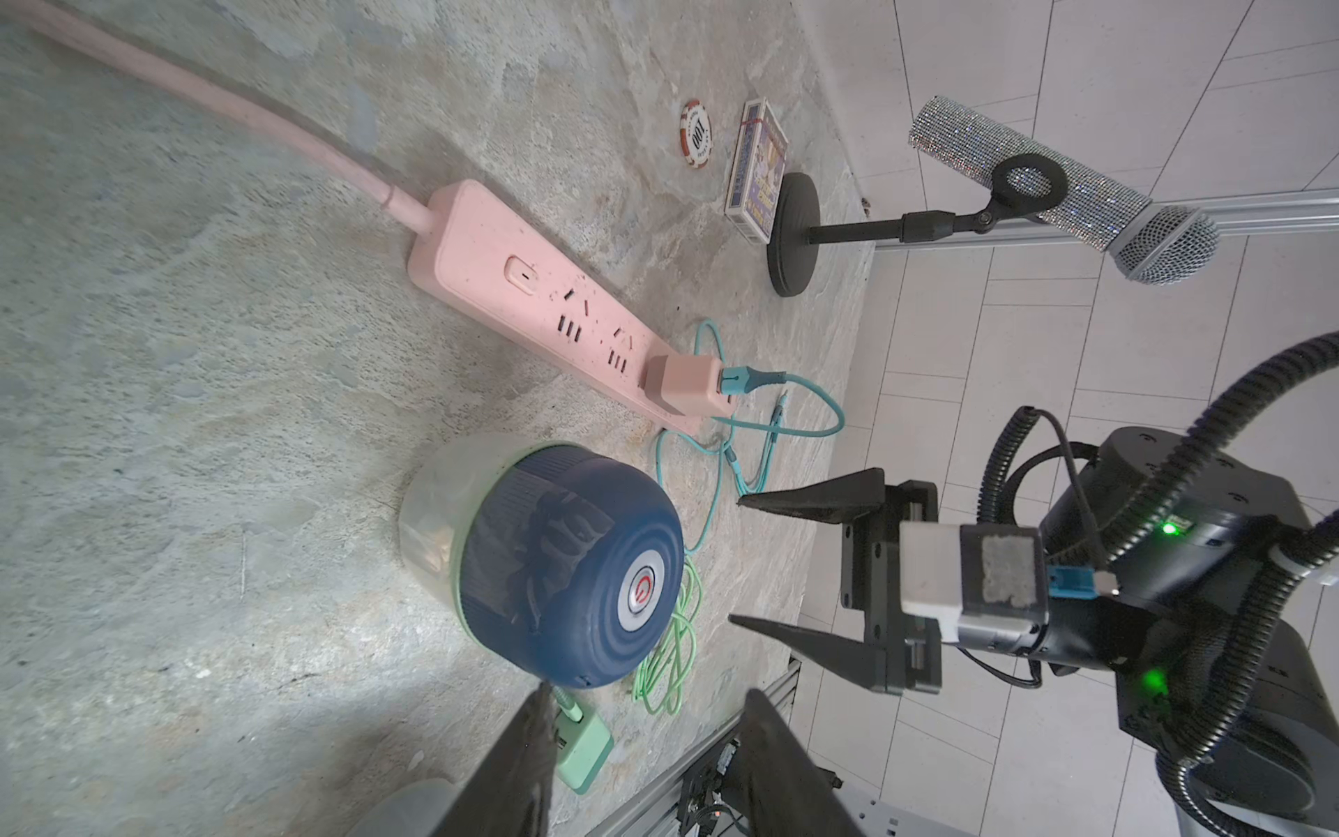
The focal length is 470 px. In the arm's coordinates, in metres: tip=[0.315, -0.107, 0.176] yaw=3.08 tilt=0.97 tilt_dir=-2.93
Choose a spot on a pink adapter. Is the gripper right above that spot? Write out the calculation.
Pink adapter: at (481, 259)
Going straight down, the gripper lands at: (321, 516)
Error right in the picture ≈ 0.060 m
Error up in the picture ≈ 0.094 m
Picture right, in the arm's axes = (cos(yaw), sin(yaw)) = (cos(3.08), sin(3.08)) = (-0.998, 0.062)
Picture up, in the arm's axes = (-sin(yaw), cos(yaw)) = (-0.062, -0.998)
Move = error right × picture right + error up × picture up = 0.060 × (-0.998, 0.062) + 0.094 × (-0.062, -0.998) = (-0.066, -0.090) m
New position = tip + move = (0.315, -0.107) + (-0.066, -0.090) = (0.249, -0.197) m
Distance to move = √((-0.066)² + (-0.090)²) = 0.112 m
Lined up (within 0.02 m)? 0.112 ≥ 0.02, so no
